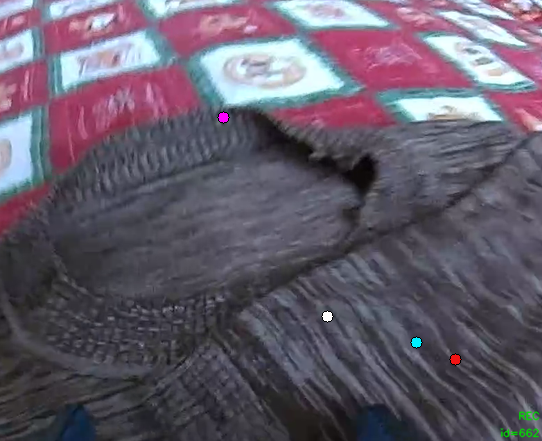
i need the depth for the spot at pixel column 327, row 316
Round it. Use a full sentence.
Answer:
The spot at pixel column 327, row 316 is at a depth of 14 cm.
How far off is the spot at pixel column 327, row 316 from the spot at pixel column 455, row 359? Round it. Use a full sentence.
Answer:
The 3D distance between the spot at pixel column 455, row 359 and the spot at pixel column 327, row 316 comes to 5 cm.
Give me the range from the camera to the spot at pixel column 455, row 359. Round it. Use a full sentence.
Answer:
The spot at pixel column 455, row 359 has a depth from the camera of 13 cm.
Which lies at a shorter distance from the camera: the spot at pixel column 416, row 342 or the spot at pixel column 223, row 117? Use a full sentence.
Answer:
Between the spot at pixel column 416, row 342 and the spot at pixel column 223, row 117, the one that comes first in depth is the spot at pixel column 416, row 342.
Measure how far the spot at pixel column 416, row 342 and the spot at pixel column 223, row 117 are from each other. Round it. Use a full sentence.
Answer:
The 3D distance between the spot at pixel column 416, row 342 and the spot at pixel column 223, row 117 comes to 13 cm.
